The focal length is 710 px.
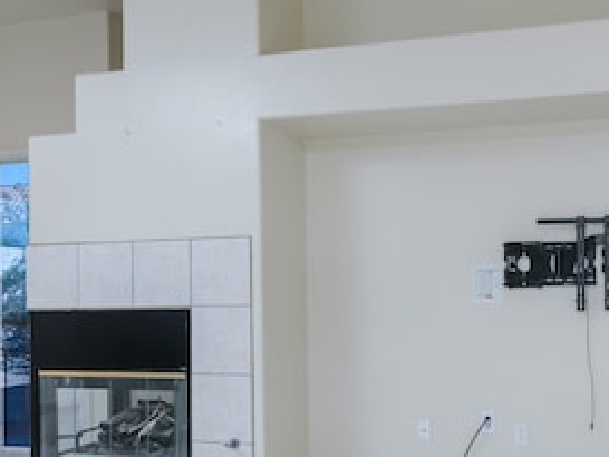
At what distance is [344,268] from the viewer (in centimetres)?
400

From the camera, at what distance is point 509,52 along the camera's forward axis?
10.4 feet

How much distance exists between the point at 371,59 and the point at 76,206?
1.83 meters

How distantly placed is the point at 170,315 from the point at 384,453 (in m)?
1.37

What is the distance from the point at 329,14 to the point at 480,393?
2312 millimetres

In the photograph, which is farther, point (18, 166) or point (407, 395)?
point (18, 166)

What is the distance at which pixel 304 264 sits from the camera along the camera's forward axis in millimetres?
4079

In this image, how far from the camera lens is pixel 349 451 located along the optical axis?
3906 millimetres

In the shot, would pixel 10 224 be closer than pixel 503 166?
No

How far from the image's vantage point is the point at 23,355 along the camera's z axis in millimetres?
6172

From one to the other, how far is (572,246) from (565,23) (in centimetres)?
111

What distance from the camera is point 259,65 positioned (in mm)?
3740

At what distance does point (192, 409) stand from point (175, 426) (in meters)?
0.17

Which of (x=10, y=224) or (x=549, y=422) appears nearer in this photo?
(x=549, y=422)

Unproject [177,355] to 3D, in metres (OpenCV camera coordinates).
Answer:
(-0.63, 0.67, 3.80)

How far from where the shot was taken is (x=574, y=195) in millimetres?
3490

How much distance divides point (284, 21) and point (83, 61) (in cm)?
244

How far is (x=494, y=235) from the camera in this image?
144 inches

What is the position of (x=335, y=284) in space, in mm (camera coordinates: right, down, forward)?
(195, 320, 4013)

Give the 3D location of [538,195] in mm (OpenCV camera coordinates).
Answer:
(1232, -178, 3568)

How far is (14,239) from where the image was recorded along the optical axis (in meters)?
6.39
